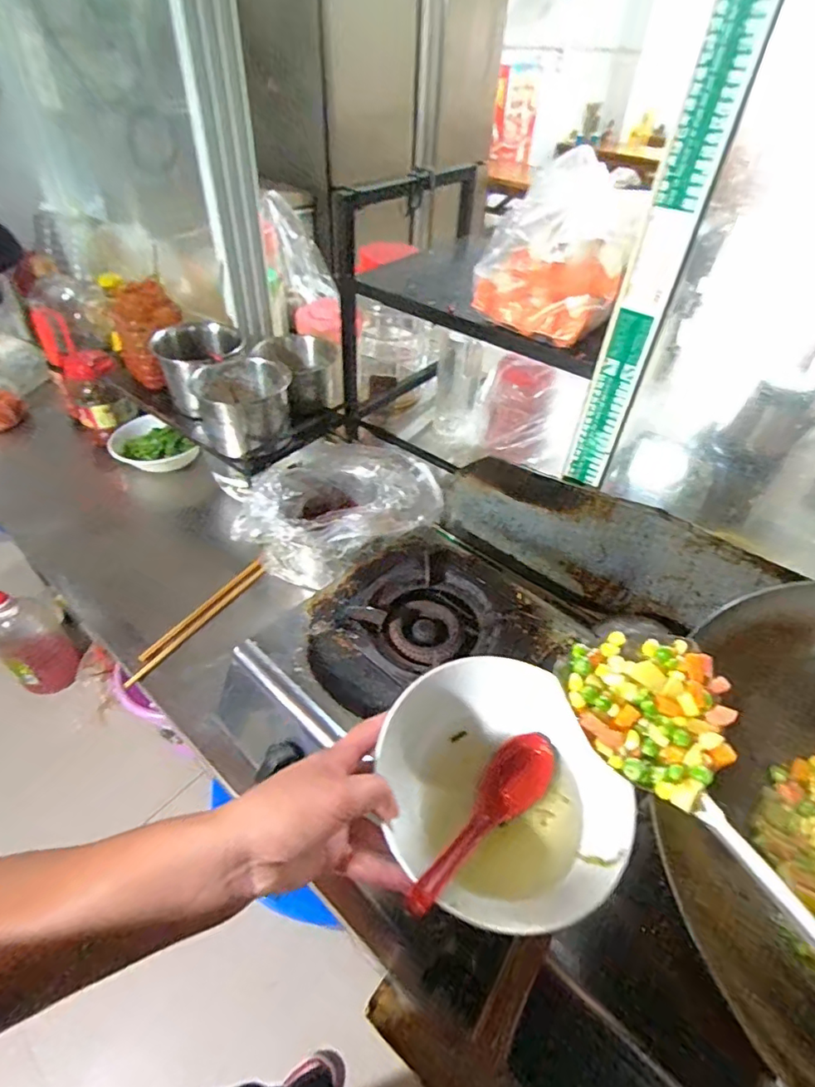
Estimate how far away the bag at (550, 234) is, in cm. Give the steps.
Edge pixels: (591, 146), (501, 326)
Actual span ≈ 25.5 cm
Span in pixels = √((591 - 501)² + (326 - 146)²) = 201 px
Focal length ≈ 530 px
Depth = focal length · actual span / span in pixels = 530 · 25.5 / 201 = 67.2 cm
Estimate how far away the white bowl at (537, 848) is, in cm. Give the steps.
Edge pixels: (504, 657), (504, 934)
Actual span ≈ 20.0 cm
Span in pixels = 934 - 657 = 277 px
Depth = focal length · actual span / span in pixels = 530 · 20.0 / 277 = 38.3 cm
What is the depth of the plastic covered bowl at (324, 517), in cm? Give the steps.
Edge pixels: (261, 564), (427, 466)
Actual span ≈ 29.0 cm
Span in pixels = √((427 - 261)² + (564 - 466)²) = 193 px
Depth = focal length · actual span / span in pixels = 530 · 29.0 / 193 = 79.6 cm
